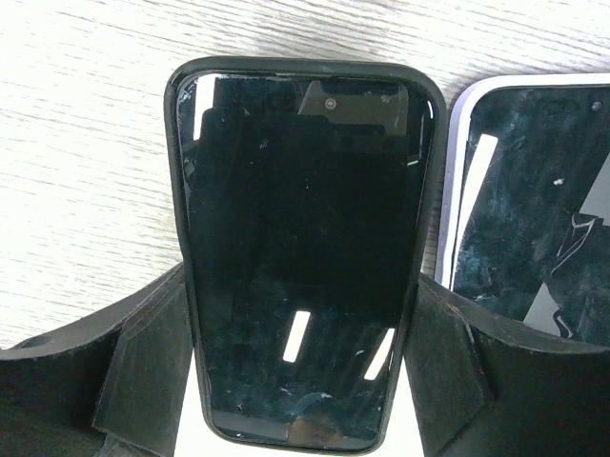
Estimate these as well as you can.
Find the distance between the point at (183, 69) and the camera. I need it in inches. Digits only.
4.0
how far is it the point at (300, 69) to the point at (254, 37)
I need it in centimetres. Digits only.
4.4
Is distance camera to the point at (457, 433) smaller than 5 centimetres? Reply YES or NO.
NO
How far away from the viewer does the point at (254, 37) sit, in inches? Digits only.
5.2
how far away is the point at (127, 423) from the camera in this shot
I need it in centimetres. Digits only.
9.0
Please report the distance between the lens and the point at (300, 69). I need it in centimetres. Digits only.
9.9
